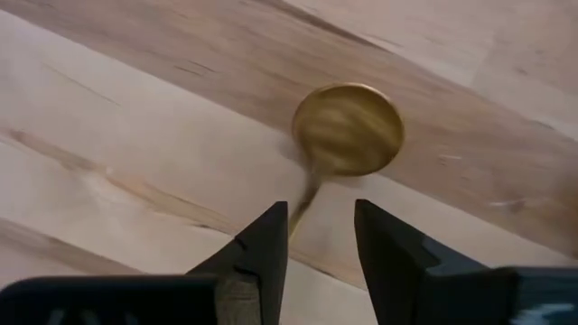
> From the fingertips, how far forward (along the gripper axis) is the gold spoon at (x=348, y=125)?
The gold spoon at (x=348, y=125) is 14 mm ahead.
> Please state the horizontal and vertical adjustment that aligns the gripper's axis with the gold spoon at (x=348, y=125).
The gripper should go 10 mm to the right and 30 mm up.
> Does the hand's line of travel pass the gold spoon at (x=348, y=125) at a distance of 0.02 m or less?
No.
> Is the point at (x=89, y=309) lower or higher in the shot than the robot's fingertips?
In the shot, the point at (x=89, y=309) appears lower than the robot's fingertips.
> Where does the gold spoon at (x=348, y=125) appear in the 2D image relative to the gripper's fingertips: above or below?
In the 2D image, the gold spoon at (x=348, y=125) is above the gripper's fingertips.
